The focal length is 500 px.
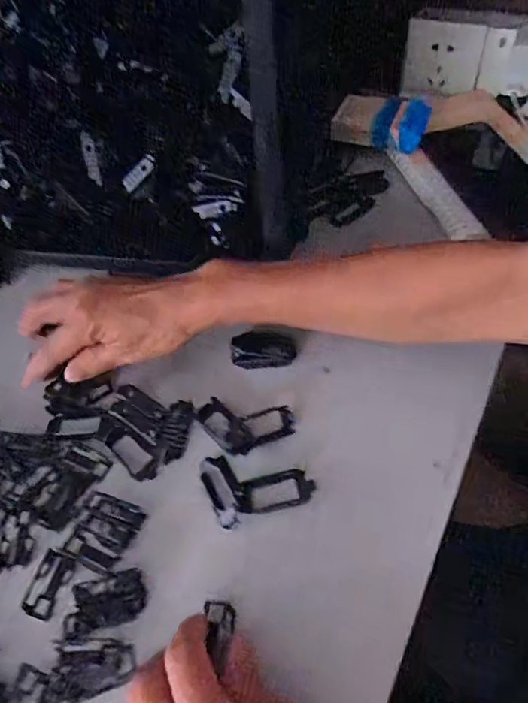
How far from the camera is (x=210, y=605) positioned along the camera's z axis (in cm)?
29.6

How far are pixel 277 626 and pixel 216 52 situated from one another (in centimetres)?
44.5

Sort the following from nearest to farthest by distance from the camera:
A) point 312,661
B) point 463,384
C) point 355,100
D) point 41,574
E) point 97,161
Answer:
point 312,661
point 41,574
point 463,384
point 97,161
point 355,100

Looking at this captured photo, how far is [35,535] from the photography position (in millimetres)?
337

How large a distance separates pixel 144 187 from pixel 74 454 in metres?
0.243

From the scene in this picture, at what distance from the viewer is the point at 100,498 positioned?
34.0cm

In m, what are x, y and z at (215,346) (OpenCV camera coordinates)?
(-0.039, -0.004, 0.402)

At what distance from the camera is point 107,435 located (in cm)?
37.4

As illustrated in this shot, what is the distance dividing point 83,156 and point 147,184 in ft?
0.200

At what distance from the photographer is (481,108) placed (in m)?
0.546

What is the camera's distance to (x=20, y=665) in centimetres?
29.2

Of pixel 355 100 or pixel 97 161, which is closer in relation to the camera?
pixel 97 161

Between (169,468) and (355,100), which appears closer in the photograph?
(169,468)

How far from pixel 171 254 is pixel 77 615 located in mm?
286

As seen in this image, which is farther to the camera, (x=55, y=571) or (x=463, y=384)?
(x=463, y=384)

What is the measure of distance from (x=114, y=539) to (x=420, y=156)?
45.7 cm

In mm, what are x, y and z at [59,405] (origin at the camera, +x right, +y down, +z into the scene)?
(-158, 41, 383)

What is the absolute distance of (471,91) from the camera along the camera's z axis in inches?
22.74

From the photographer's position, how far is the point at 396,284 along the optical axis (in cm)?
33.2

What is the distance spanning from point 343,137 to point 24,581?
19.03 inches

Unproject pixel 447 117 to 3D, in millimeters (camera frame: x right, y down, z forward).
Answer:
(200, -255, 542)

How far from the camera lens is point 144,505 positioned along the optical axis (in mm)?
344

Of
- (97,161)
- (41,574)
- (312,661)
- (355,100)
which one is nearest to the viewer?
(312,661)
